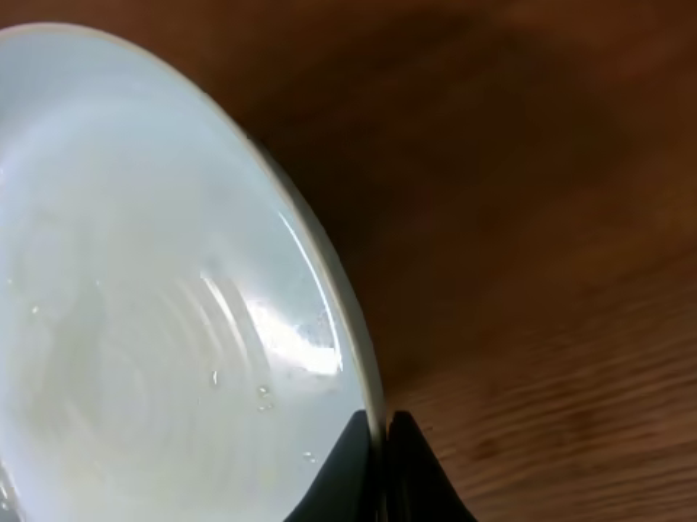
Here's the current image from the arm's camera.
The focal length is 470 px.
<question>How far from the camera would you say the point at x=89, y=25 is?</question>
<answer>That's 204 mm.</answer>
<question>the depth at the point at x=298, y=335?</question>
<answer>Estimated at 104 mm.</answer>
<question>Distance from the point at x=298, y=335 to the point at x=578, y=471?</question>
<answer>That's roughly 103 mm.</answer>
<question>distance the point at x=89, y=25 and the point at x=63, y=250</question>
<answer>121 mm</answer>
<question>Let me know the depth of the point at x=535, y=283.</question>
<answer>Somewhere near 143 mm.</answer>
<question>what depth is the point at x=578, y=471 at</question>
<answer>It's 141 mm away.</answer>
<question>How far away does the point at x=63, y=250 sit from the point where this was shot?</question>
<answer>137 mm from the camera.</answer>
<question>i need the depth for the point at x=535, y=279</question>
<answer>The camera is 143 mm from the point at x=535, y=279.</answer>
